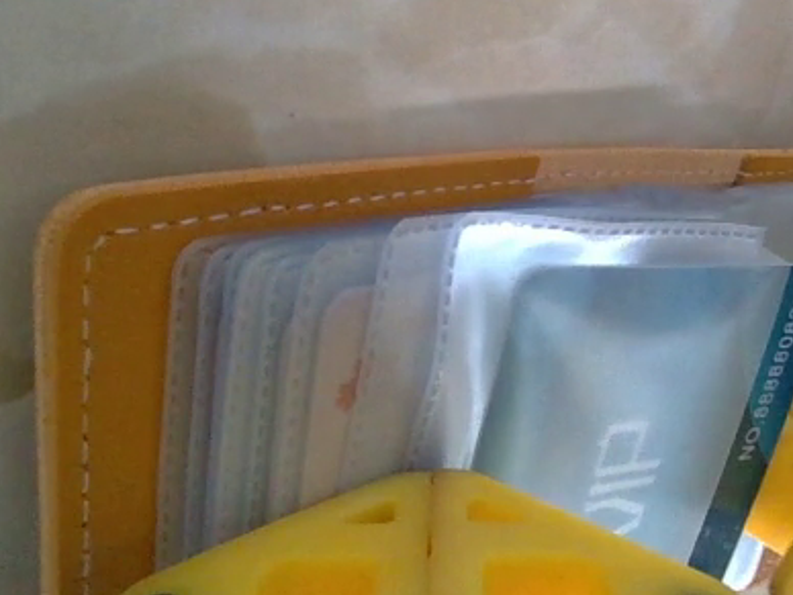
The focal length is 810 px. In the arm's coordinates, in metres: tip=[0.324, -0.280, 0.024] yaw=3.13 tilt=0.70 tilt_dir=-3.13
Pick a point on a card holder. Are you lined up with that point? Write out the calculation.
Card holder: pixel (113, 240)
Spot straight below the gripper: (363, 458)
Gap right in the image ≈ -0.027 m
Gap up in the image ≈ 0.042 m
Image right, in the arm's axes = (cos(yaw), sin(yaw)) = (cos(3.13), sin(3.13)) = (-1.000, 0.012)
Image up, in the arm's axes = (-sin(yaw), cos(yaw)) = (-0.012, -1.000)
Move = gap right * image right + gap up * image up = -0.027 * (-1.000, 0.012) + 0.042 * (-0.012, -1.000) = (0.026, -0.042) m
New position = tip + move = (0.324, -0.280) + (0.026, -0.042) = (0.350, -0.322) m
Length of the move = sqrt(0.026^2 + (-0.042)^2) = 0.049 m
Lined up (within 0.02 m)? 0.049 >= 0.02, so no
